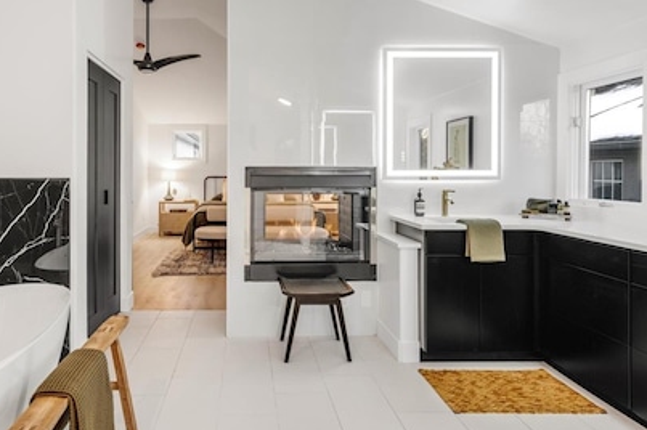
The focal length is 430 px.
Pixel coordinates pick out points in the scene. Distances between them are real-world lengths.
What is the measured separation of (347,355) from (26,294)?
2013 millimetres

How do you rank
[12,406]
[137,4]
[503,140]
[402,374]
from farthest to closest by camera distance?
1. [137,4]
2. [503,140]
3. [402,374]
4. [12,406]

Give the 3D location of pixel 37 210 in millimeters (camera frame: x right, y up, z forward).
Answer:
(-1693, 18, 2293)

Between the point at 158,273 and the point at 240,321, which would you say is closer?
the point at 240,321

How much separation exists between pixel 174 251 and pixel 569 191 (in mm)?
5145

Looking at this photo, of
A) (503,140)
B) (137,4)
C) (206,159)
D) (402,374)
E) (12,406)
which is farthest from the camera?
(206,159)

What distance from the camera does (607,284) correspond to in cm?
266

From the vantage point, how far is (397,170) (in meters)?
3.54

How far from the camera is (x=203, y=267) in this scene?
18.2 feet

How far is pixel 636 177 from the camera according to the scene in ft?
10.4

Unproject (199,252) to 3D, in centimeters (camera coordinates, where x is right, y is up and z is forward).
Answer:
(-194, -57, 648)

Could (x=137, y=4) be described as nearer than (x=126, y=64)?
No

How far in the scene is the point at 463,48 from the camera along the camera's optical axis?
3.54m

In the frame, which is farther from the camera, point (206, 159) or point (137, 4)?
point (206, 159)

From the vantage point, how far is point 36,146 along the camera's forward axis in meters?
2.27

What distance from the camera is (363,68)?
3.39 metres

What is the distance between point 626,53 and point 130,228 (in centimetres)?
399

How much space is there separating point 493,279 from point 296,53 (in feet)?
6.96

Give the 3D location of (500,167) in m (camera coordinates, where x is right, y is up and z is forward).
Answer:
(1.35, 0.40, 3.68)

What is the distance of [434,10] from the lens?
3.44 metres

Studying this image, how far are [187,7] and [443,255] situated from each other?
13.8ft

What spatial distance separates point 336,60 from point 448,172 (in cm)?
126

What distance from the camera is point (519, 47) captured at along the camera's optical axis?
3592mm
